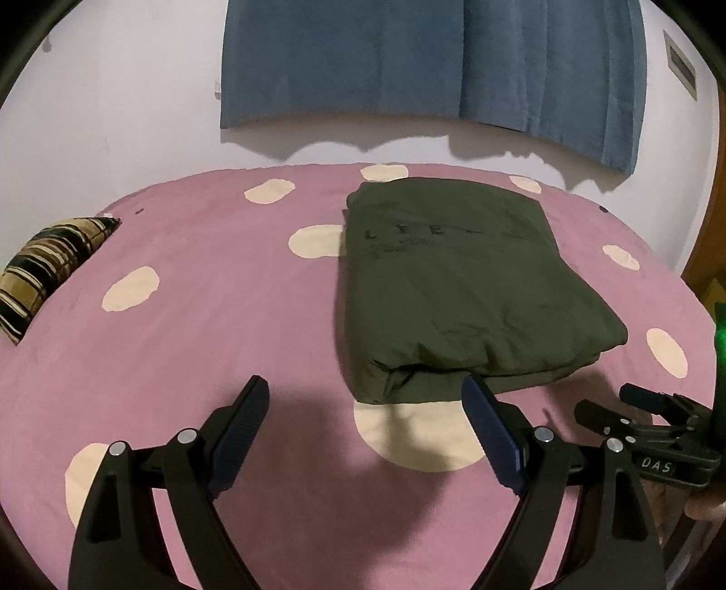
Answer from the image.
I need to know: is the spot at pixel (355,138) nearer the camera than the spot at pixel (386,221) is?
No.
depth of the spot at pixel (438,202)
11.9 inches.
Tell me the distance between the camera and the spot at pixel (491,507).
5.3 inches.
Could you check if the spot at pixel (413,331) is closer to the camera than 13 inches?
Yes.
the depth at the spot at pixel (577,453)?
2.4 inches.
